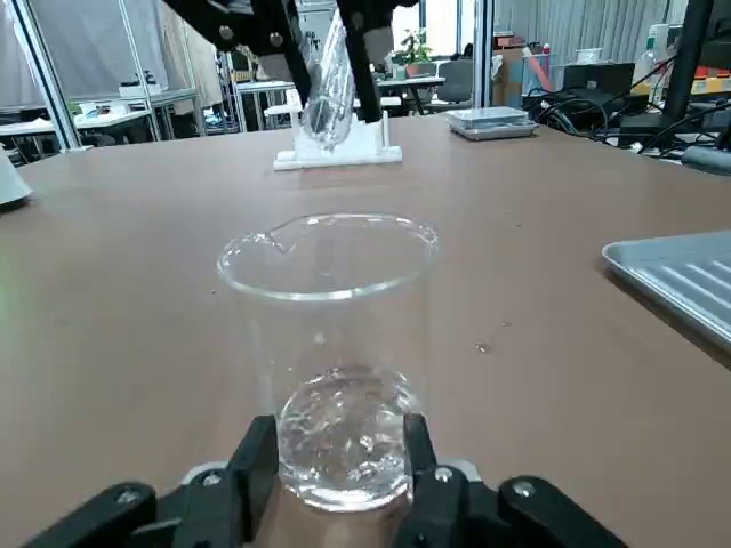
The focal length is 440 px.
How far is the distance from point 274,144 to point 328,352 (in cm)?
92.3

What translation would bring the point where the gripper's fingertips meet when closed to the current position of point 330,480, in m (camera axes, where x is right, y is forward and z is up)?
(-0.006, 0.016, -0.025)

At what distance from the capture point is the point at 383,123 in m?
0.780

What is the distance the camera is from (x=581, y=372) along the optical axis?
0.766ft

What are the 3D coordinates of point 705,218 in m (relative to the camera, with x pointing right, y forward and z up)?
(0.320, 0.415, 0.054)

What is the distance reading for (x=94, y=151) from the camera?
1154 millimetres

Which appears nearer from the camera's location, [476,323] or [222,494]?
[222,494]

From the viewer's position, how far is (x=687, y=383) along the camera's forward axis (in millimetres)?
219

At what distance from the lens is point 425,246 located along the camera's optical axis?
1.211ft

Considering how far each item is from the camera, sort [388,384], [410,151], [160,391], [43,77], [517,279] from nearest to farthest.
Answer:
[388,384] → [160,391] → [517,279] → [410,151] → [43,77]

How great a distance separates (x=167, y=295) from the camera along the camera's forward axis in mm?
353

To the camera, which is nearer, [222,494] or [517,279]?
[222,494]

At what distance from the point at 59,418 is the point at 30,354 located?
8.7 centimetres

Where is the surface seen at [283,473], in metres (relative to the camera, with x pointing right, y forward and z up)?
(-0.033, 0.175, -0.079)

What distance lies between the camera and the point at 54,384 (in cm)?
25.8

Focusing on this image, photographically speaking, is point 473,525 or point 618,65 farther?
point 618,65

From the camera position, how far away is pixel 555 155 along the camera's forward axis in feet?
2.311

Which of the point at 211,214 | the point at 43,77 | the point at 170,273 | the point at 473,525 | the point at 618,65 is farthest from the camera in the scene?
the point at 43,77

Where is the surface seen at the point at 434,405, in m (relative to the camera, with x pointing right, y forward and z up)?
(0.034, 0.220, -0.065)

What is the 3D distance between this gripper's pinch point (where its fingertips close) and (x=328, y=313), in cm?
4.3

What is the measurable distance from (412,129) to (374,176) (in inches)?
18.49

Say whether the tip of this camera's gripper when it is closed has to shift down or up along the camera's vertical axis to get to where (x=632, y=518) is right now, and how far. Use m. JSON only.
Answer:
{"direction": "down", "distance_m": 0.034}

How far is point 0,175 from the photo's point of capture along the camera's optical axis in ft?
2.054

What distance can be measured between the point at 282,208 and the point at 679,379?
444 mm

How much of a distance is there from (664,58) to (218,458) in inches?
53.95

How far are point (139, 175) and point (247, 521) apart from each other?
0.838m

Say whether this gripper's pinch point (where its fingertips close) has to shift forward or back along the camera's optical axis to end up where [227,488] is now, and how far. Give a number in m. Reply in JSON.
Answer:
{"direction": "back", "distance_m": 0.053}
